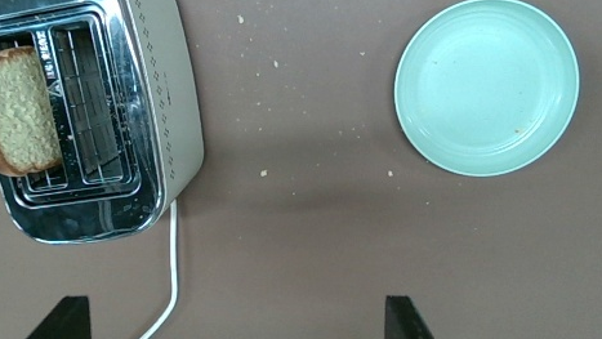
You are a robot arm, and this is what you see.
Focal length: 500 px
horizontal and vertical fingertip correction for the toaster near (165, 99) (centimeters) = left by 8.8, up by 5.2
